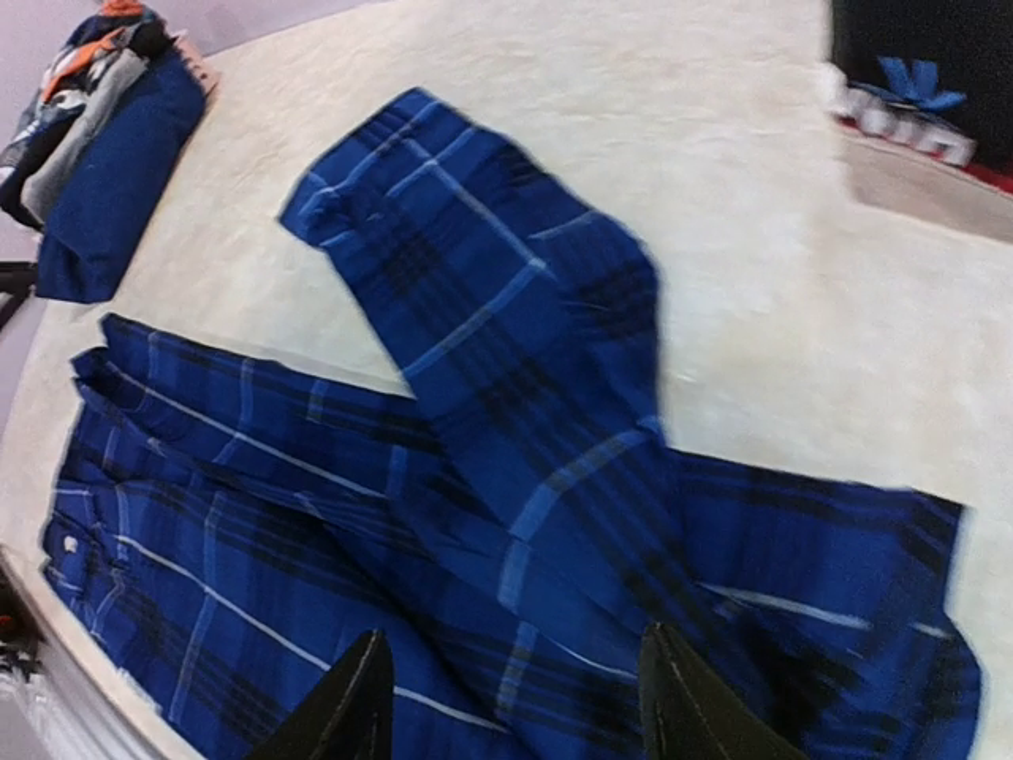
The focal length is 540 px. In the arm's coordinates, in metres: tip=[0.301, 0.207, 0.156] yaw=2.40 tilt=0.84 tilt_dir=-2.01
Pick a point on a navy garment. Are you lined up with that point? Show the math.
Navy garment: pixel (261, 513)
Going straight down, the gripper lands at: (599, 616)
Offset right in the picture ≈ -0.191 m
Offset up in the picture ≈ 0.045 m
Picture right, in the arm's axes = (cos(yaw), sin(yaw)) = (cos(2.40), sin(2.40)) = (-0.737, 0.675)
Picture up, in the arm's axes = (-sin(yaw), cos(yaw)) = (-0.675, -0.737)
Move = offset right × picture right + offset up × picture up = -0.191 × (-0.737, 0.675) + 0.045 × (-0.675, -0.737) = (0.110, -0.162) m
New position = tip + move = (0.301, 0.207) + (0.110, -0.162) = (0.411, 0.045) m
Distance to move = √(0.110² + (-0.162)²) = 0.196 m
Lined up (within 0.02 m)? 0.196 ≥ 0.02, so no
